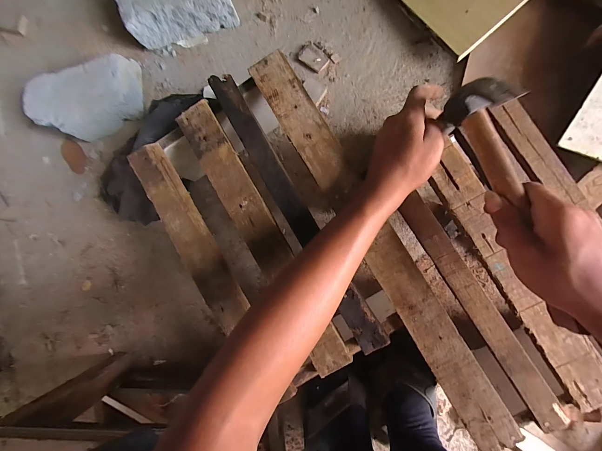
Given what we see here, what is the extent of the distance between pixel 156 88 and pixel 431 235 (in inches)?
23.56

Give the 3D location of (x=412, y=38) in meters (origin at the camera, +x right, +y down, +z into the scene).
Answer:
(0.207, -0.347, 0.491)

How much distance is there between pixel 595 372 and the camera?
0.970 ft

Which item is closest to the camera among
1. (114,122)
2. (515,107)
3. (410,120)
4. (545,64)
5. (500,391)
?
(410,120)

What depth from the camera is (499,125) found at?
0.317 meters

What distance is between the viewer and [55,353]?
1.827 feet

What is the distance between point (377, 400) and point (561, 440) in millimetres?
369

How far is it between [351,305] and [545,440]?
1.702 feet

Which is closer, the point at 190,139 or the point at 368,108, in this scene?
the point at 190,139

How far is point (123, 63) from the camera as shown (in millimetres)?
514

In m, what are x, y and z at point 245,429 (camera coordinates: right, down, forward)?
(-0.037, 0.138, 0.179)

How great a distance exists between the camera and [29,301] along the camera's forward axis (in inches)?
24.02

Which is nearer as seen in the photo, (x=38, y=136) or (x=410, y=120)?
(x=410, y=120)

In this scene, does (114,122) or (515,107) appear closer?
(515,107)

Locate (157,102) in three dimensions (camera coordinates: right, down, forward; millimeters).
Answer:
(-216, -185, 401)

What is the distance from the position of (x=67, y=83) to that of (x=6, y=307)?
1.681 ft

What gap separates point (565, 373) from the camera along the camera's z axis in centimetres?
30.1

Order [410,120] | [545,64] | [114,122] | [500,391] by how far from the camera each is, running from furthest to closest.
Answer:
[114,122] > [545,64] > [500,391] > [410,120]

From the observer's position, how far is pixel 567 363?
301 mm

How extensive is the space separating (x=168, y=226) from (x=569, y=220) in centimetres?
41.5

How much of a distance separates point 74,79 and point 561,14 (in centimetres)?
85.6

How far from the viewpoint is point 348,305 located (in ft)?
1.031

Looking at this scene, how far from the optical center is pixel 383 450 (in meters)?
0.517
